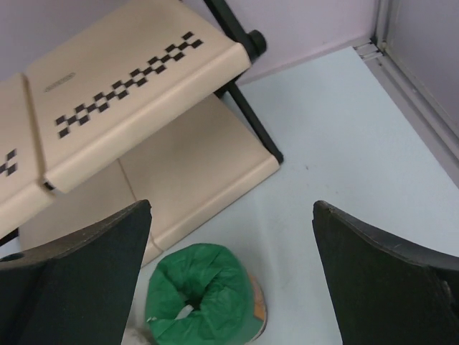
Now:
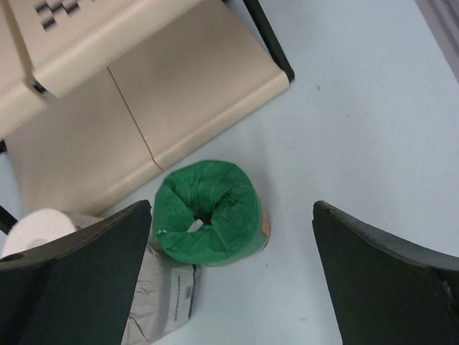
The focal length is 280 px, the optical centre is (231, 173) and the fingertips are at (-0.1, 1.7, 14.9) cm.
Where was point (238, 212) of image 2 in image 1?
[227, 297]
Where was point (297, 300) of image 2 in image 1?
out of view
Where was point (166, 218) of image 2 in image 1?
[157, 305]
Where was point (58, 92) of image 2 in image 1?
[65, 188]
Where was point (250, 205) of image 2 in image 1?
[238, 289]
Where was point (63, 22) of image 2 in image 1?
[75, 131]
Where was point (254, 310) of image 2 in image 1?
out of view
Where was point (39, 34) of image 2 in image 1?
[55, 142]
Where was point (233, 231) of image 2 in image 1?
[222, 317]
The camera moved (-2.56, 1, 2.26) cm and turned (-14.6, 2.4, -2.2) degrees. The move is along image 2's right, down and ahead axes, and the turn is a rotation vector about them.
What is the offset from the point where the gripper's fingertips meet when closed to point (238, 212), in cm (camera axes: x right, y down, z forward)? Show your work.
Match in image 1: (227, 297)
Lens distortion: small
Corrected for the turn = (227, 297) rotated by (14.6, -2.4, 2.2) degrees = (213, 218)
Disparity in x = 213 - 238 = -25 px
Pixels from centre = 213 - 231 = -18 px
Depth = (focal length * move right - pixels from centre * move ahead) / disparity = (280 * (-2.56) - (-18) * 2.26) / (-25) = (-716.8 - (-40.68)) / (-25) = -676.12 / (-25) = 27.0 cm
Right of the camera = (x - centre x) * depth / focal length = (238 - 231) * 27.0 / 280 = 0.7 cm
Down from the camera = (y - centre y) * depth / focal length = (212 - 173) * 27.0 / 280 = 3.8 cm
From the fingertips = (right, down, depth) - fingertips = (0.7, 3.8, 27.0) - (-0.1, 1.7, 14.9) = (0.8, 2.1, 12.1) cm
Between the fingers? no
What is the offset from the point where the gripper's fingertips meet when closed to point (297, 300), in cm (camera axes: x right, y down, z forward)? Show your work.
Match in image 1: out of view, so can't triangulate
Depth ~ 34.0 cm
Right of the camera ~ 8.2 cm
Down from the camera ~ 15.5 cm
From the fingertips = (right, down, depth) - fingertips = (8.2, 15.5, 34.0) - (-0.1, 1.7, 14.9) = (8.3, 13.8, 19.1) cm
Between the fingers? no
